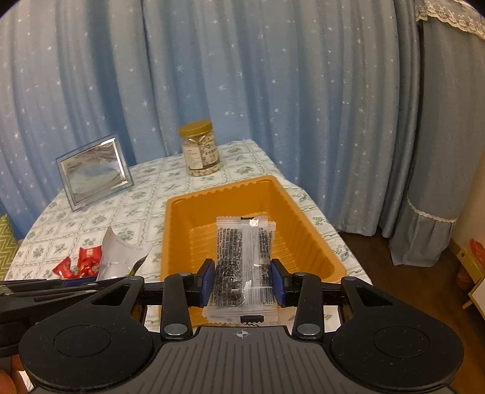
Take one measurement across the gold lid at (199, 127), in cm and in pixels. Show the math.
True size ~ 9.1 cm
Endpoints: (179, 133), (212, 125)
Apparent size = sqrt((212 - 179)**2 + (133 - 125)**2) = 34 px
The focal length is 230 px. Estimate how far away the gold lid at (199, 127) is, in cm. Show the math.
Distance from the camera = focal length * true size / apparent size = 230 * 9.1 / 34 = 61.6 cm
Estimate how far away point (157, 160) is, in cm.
80.5
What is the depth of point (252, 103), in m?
0.820
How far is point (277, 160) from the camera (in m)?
1.023
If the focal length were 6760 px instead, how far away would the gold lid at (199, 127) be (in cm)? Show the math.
Distance from the camera = focal length * true size / apparent size = 6760 * 9.1 / 34 = 1809.3 cm
